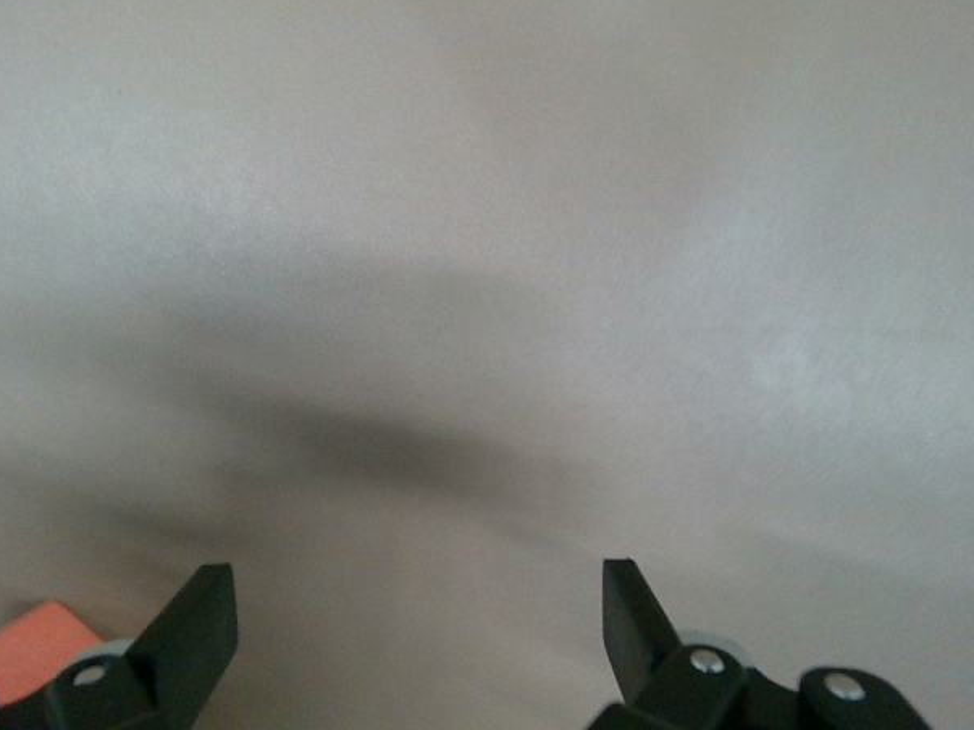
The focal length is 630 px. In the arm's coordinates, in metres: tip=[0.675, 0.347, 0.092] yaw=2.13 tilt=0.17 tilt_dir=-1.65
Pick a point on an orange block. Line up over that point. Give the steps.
Orange block: pixel (20, 645)
Where the gripper would land: (464, 487)
Offset right in the image: about -0.180 m
Offset up in the image: about -0.062 m
Image right, in the arm's axes = (cos(yaw), sin(yaw)) = (cos(2.13), sin(2.13)) = (-0.531, 0.848)
Image up, in the arm's axes = (-sin(yaw), cos(yaw)) = (-0.848, -0.531)
Move = offset right * image right + offset up * image up = -0.180 * (-0.531, 0.848) + (-0.062) * (-0.848, -0.531) = (0.148, -0.120) m
Target = tip + move = (0.675, 0.347) + (0.148, -0.120) = (0.823, 0.227) m
Length of the move = sqrt(0.148^2 + (-0.120)^2) = 0.191 m
Already lined up (within 0.02 m)? 0.191 >= 0.02, so no
